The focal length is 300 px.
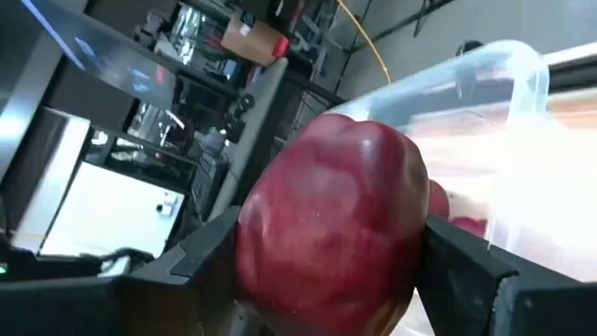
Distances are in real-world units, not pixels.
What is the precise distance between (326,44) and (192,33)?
145.0 cm

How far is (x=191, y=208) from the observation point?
9.347 ft

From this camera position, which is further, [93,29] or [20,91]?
[20,91]

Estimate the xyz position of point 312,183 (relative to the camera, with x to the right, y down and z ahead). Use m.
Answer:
(0.002, 0.004, 0.081)

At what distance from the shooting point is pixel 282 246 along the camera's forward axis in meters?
0.078

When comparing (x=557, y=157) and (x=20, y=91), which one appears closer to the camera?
(x=557, y=157)

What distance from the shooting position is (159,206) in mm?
2727

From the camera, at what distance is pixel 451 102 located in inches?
7.93

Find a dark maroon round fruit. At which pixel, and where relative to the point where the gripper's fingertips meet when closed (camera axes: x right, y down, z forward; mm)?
(332, 232), offset (-3, -3, -34)

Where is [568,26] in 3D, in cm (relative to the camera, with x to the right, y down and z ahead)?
(104.5, -56.2, 118.4)

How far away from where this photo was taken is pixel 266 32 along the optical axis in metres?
1.989

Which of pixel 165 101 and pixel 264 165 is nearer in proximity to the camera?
pixel 264 165

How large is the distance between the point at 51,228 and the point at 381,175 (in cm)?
320.5

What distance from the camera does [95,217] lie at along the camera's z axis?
2.537 metres

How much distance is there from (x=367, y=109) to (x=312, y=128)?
0.194m

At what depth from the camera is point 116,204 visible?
259.2cm

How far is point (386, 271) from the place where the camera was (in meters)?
0.075

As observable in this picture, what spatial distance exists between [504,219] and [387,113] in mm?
147
